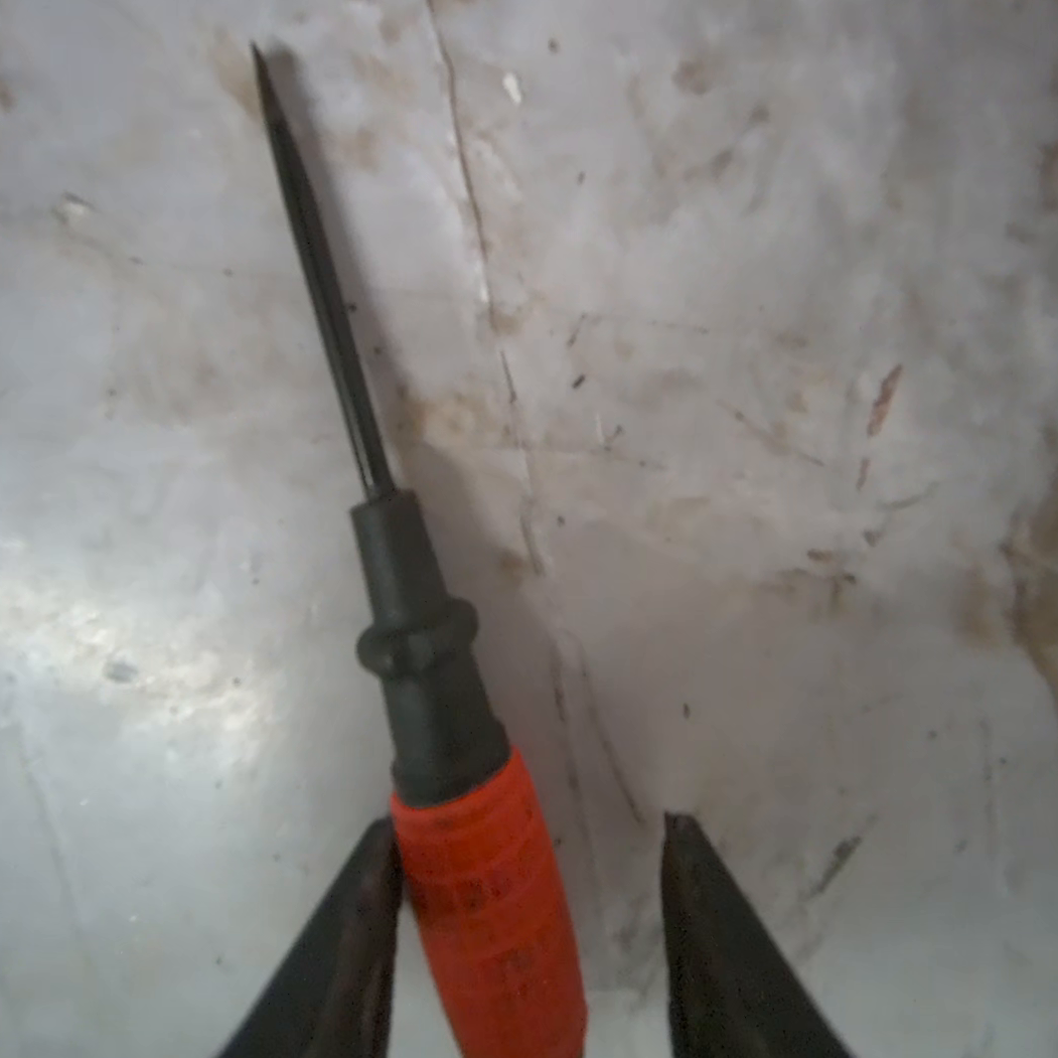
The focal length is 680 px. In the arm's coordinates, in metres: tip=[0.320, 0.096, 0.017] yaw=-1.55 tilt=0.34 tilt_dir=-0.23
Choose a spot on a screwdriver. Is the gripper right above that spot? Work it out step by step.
Screwdriver: pixel (472, 834)
Going straight down, the gripper lands at: (530, 855)
Error right in the picture ≈ -0.008 m
Error up in the picture ≈ 0.012 m
Picture right, in the arm's axes = (cos(yaw), sin(yaw)) = (cos(-1.55), sin(-1.55)) = (0.021, -1.000)
Picture up, in the arm's axes = (-sin(yaw), cos(yaw)) = (1.000, 0.021)
Move = error right × picture right + error up × picture up = -0.008 × (0.021, -1.000) + 0.012 × (1.000, 0.021) = (0.012, 0.008) m
Goal = tip + move = (0.320, 0.096) + (0.012, 0.008) = (0.332, 0.104) m
Length of the move = √(0.012² + 0.008²) = 0.014 m
Lined up (within 0.02 m)? 0.014 < 0.02, so yes
